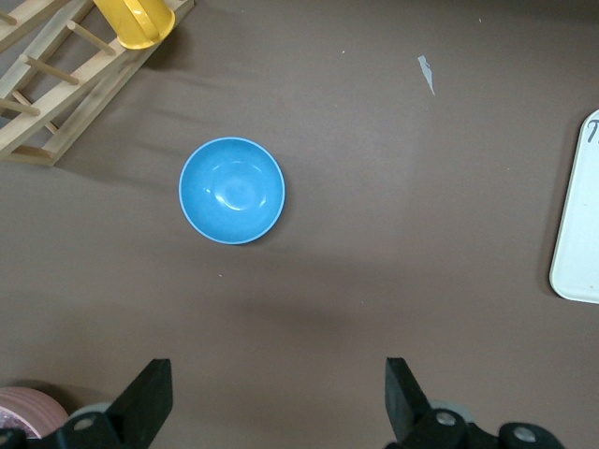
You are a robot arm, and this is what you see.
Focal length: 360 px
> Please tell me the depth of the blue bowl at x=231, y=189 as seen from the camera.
49.8 cm.
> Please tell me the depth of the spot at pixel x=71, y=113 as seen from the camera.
50.5 cm.
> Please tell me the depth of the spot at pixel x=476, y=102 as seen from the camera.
49.0 cm.
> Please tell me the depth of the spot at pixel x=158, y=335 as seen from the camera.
53.5 cm.
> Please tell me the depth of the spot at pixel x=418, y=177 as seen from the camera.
50.2 cm.
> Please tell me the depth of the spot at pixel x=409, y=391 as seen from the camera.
12.0 cm.
